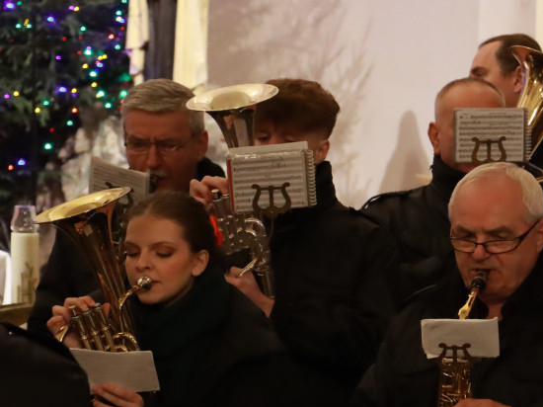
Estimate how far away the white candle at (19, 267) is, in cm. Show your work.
Edge pixels: (25, 232), (20, 303)
Real span ~ 37.9 cm
Span in pixels = sqrt((25 - 20)**2 + (303 - 232)**2) = 71 px
Focal length ~ 2270 px
Depth = focal length * real span / span in pixels = 2270 * 37.9 / 71 = 1211.7 cm
